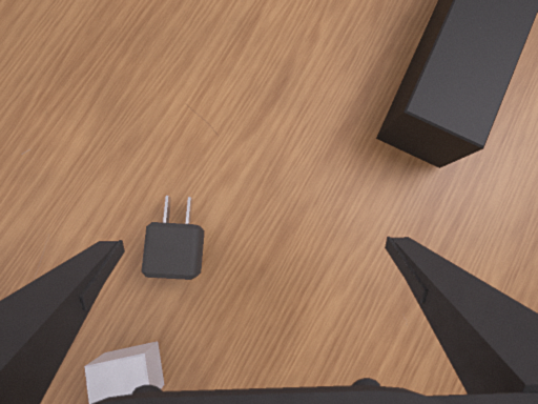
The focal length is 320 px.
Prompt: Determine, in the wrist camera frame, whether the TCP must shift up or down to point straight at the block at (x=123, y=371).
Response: Down.

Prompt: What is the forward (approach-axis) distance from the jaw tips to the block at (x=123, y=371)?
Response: 0.011 m.

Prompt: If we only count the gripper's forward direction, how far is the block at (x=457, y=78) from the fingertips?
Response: 0.073 m.

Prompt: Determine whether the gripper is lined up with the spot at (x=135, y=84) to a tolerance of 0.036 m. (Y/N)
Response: N.

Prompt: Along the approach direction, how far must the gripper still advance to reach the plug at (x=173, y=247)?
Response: 0.047 m.

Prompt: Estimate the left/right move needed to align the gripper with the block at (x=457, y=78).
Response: Right: 0.105 m.

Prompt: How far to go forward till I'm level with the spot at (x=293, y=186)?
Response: 0.083 m.

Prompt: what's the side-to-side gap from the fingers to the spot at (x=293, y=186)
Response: Right: 0.023 m.

